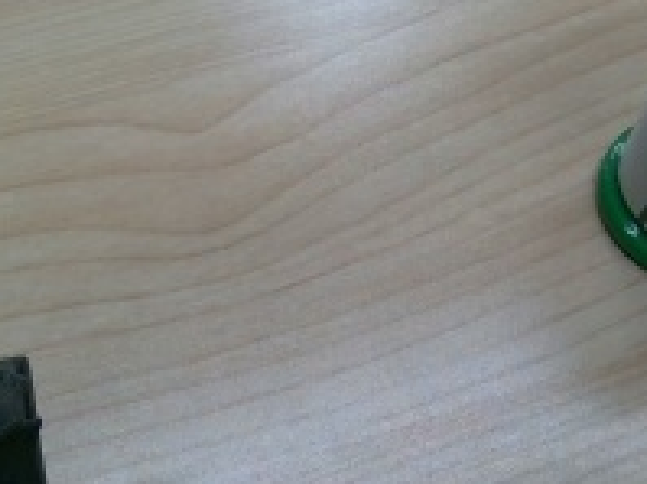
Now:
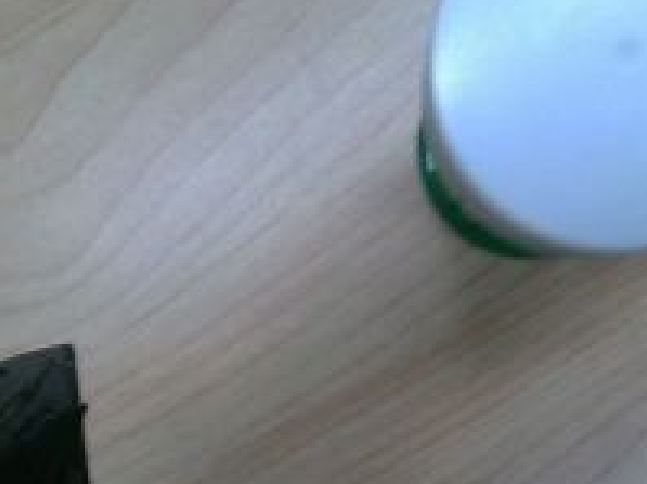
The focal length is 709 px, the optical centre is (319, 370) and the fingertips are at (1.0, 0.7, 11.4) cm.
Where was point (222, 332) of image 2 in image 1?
[372, 314]
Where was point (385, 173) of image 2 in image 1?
[565, 202]
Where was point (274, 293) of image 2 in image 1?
[435, 287]
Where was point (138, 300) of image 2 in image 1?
[285, 270]
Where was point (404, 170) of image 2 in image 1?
[584, 203]
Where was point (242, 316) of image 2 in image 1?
[395, 302]
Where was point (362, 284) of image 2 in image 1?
[531, 292]
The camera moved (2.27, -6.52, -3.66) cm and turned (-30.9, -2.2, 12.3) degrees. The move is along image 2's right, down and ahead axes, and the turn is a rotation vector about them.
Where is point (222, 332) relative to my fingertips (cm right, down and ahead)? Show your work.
In image 1: (372, 314)
Lens distortion: small
Without the rotation = (372, 314) rotated by (30.9, 2.2, -12.3) degrees = (351, -149)
Disparity in y = -149 - 332 = -481 px
Pixels from centre = -149 - 370 = -519 px
Depth = (focal length * move down - pixels from centre * move ahead) / disparity = (709 * (-6.52) - (-519) * (-3.66)) / (-481) = (-4622.68 - 1899.54) / (-481) = -6522.22 / (-481) = 13.6 cm
Right of the camera = (x - centre x) * depth / focal length = (222 - 319) * 13.6 / 709 = -1.9 cm
Down from the camera = (y - centre y) * depth / focal length = (332 - 370) * 13.6 / 709 = -0.7 cm
Offset = (right, down, depth) - fingertips = (-1.9, -0.7, 13.6) - (1.0, 0.7, 11.4) = (-2.9, -1.4, 2.2) cm
Would the fingertips close on that exact spot? no
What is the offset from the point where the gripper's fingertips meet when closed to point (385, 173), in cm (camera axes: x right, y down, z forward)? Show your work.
In image 1: (565, 202)
Lens distortion: small
Without the rotation = (565, 202) rotated by (30.9, 2.2, -12.3) degrees = (589, -412)
Disparity in y = -412 - 173 = -585 px
Pixels from centre = -412 - 370 = -782 px
Depth = (focal length * move down - pixels from centre * move ahead) / disparity = (709 * (-6.52) - (-782) * (-3.66)) / (-585) = (-4622.68 - 2862.12) / (-585) = -7484.8 / (-585) = 12.8 cm
Right of the camera = (x - centre x) * depth / focal length = (385 - 319) * 12.8 / 709 = 1.2 cm
Down from the camera = (y - centre y) * depth / focal length = (173 - 370) * 12.8 / 709 = -3.6 cm
Offset = (right, down, depth) - fingertips = (1.2, -3.6, 12.8) - (1.0, 0.7, 11.4) = (0.2, -4.3, 1.4) cm
Would the fingertips close on that exact spot? no
